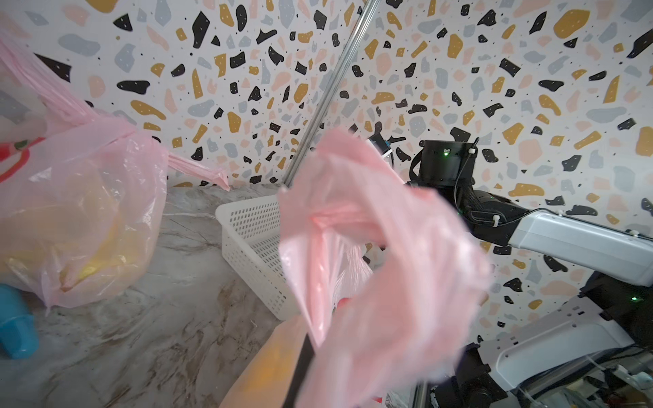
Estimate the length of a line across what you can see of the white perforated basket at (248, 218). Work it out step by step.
True span ≈ 20.8 cm
Edges: (244, 200), (264, 303)
Span in the image = √((264 − 244)² + (303 − 200)²) = 105 px
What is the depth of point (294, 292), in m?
0.069
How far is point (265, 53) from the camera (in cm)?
57.9
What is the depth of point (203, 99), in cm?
53.2
